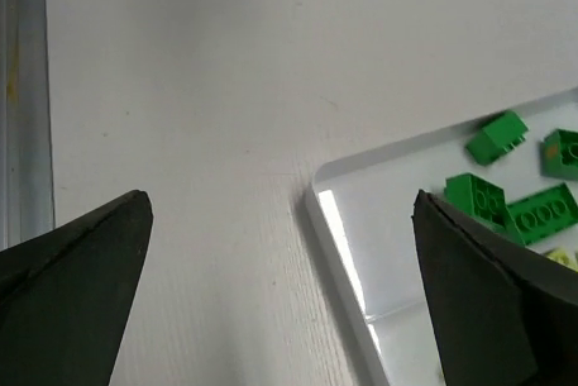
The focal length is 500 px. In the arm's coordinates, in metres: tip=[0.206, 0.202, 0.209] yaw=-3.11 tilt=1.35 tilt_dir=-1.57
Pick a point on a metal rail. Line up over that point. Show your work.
Metal rail: pixel (19, 28)
Going straight down, the gripper lands at: (248, 307)
Error right in the image ~ -0.195 m
Error up in the image ~ 0.207 m
Image right, in the arm's axes = (cos(yaw), sin(yaw)) = (cos(-3.11), sin(-3.11)) = (-1.000, -0.032)
Image up, in the arm's axes = (-sin(yaw), cos(yaw)) = (0.032, -1.000)
Move = error right * image right + error up * image up = -0.195 * (-1.000, -0.032) + 0.207 * (0.032, -1.000) = (0.202, -0.201) m
Goal = tip + move = (0.206, 0.202) + (0.202, -0.201) = (0.408, 0.001) m
Distance to move = sqrt(0.202**2 + (-0.201)**2) = 0.285 m
Lined up to begin with (within 0.02 m)? 0.285 >= 0.02, so no
